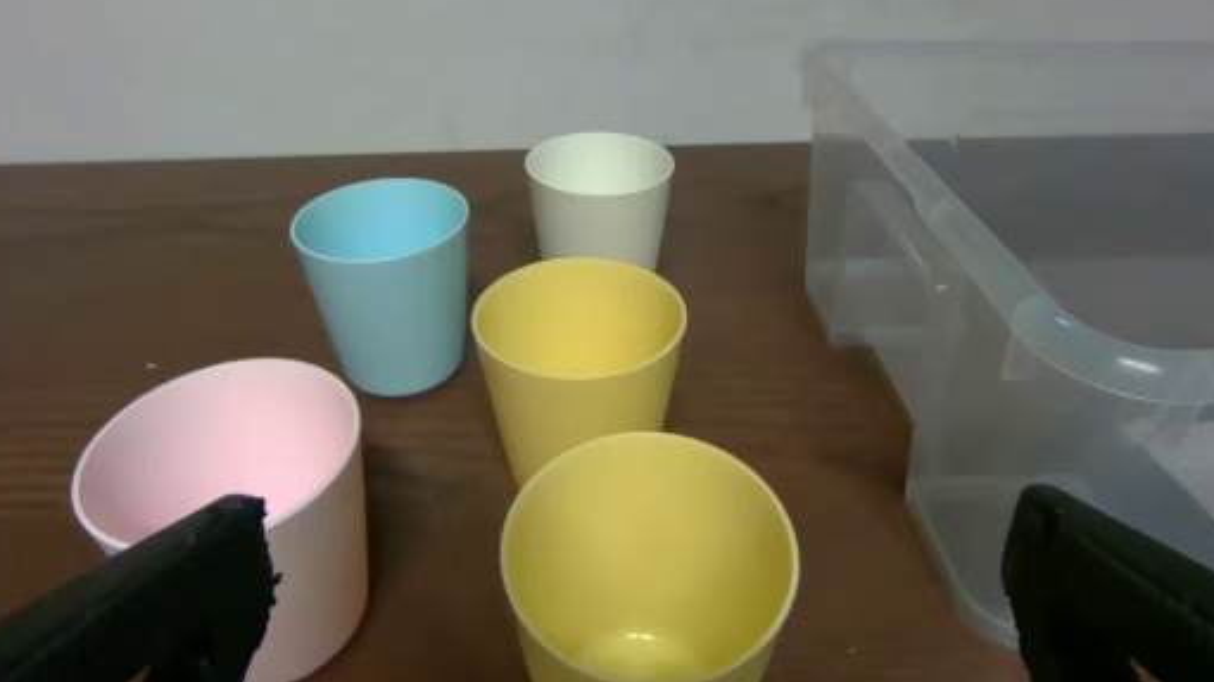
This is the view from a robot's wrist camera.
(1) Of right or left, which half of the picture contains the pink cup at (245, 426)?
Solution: left
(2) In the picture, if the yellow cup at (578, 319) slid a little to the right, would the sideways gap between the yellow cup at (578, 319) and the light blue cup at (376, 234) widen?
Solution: yes
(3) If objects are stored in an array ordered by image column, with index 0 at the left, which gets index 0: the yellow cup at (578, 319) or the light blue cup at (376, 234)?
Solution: the light blue cup
